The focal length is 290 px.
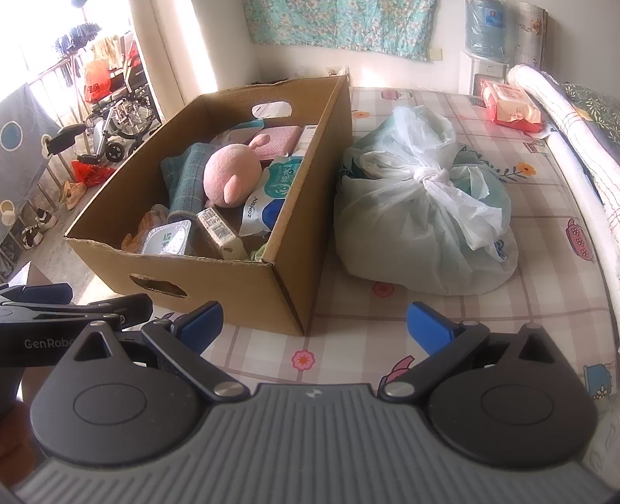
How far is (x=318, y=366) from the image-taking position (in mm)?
234

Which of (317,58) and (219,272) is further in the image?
(317,58)

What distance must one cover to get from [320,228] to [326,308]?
7.6cm

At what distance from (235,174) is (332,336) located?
0.204m

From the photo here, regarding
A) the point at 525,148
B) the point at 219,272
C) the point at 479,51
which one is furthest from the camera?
the point at 479,51

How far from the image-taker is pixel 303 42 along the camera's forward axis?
65.71 inches

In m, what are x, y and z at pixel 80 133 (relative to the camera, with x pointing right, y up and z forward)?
(-1.658, 0.736, 1.454)

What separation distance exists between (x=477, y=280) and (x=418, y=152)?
138 millimetres

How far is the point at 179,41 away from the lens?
128.0cm

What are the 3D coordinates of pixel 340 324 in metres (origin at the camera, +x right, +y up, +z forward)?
(0.024, -0.081, 0.257)

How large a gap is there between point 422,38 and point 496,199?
1.818m

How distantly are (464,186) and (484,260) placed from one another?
7.5 centimetres

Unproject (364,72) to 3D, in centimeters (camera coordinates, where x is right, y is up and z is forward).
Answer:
(34.7, 114.8, 177.1)

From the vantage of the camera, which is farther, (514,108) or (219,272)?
(514,108)

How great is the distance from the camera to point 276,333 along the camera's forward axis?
25.9cm

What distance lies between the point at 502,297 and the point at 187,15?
5.979 feet

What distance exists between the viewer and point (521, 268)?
0.860ft

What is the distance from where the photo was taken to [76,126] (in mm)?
1396

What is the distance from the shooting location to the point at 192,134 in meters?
0.432

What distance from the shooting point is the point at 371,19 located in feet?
4.785

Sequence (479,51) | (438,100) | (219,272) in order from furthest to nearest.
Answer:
1. (479,51)
2. (438,100)
3. (219,272)

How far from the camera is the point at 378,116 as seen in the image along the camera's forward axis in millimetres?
582

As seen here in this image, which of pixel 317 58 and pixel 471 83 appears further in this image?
pixel 317 58
